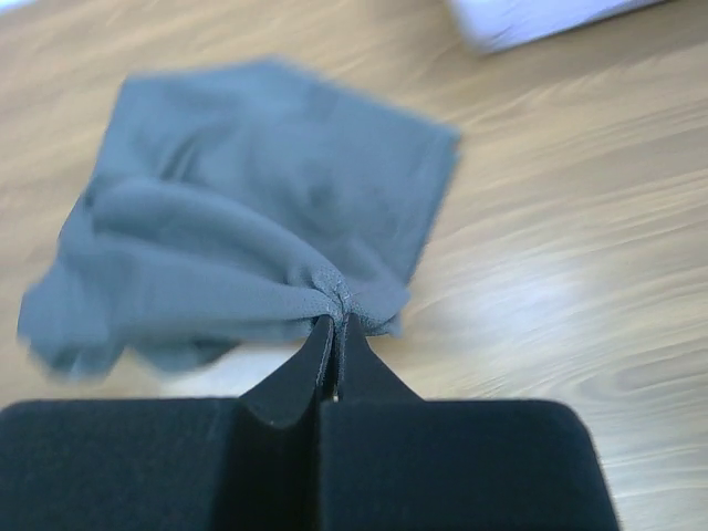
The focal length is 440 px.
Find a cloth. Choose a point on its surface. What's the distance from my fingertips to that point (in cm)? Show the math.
Where the fingertips would meet: pixel (339, 325), depth ≈ 14.9 cm
Cloth: pixel (259, 199), depth ≈ 33.1 cm
Forward = object depth - fingertip depth = 33.1 - 14.9 = 18.2 cm
Right of the fingertips ≈ -6.8 cm
Down from the fingertips ≈ -7.2 cm
Straight-line distance = √(forward² + right² + down²) = √(18.2² + (-6.8)² + (-7.2)²) = 20.7 cm
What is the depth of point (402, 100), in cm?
35.9
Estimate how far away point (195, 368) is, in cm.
33.2
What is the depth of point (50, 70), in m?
0.445
